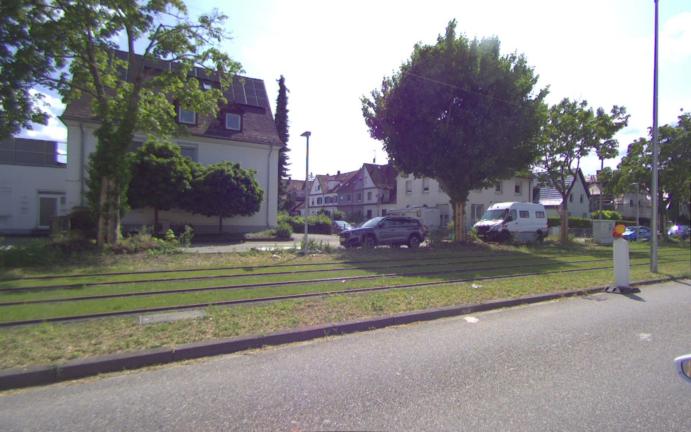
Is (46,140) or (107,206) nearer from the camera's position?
(107,206)

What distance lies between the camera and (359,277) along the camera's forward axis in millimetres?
8299

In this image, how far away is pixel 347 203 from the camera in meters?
64.2

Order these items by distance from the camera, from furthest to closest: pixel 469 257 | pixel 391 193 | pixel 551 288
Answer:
pixel 391 193 → pixel 469 257 → pixel 551 288

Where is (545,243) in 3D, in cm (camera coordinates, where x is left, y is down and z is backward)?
(-1145, 139, -2058)

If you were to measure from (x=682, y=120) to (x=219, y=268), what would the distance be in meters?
41.2

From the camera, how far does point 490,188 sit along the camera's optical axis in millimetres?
38029

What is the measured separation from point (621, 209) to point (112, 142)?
69.6 m

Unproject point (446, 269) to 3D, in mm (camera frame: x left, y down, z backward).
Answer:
(-2874, 1424, -10309)

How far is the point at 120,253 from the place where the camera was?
10789mm

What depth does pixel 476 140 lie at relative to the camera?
17.5 m

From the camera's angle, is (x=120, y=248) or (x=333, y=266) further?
(x=120, y=248)

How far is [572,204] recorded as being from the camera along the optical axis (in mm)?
50515

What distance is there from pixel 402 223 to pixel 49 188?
2156cm

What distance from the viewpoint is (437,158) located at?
18492mm

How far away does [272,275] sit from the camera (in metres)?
8.38

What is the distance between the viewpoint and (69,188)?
66.3 feet

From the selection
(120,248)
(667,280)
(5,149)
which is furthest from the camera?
(5,149)

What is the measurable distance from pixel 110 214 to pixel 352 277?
9.04 metres

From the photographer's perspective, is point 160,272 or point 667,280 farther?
point 667,280

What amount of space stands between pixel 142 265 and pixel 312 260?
477cm

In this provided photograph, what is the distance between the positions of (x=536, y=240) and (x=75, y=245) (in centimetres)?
2255

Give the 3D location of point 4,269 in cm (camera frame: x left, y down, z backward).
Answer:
(802, 115, -828)
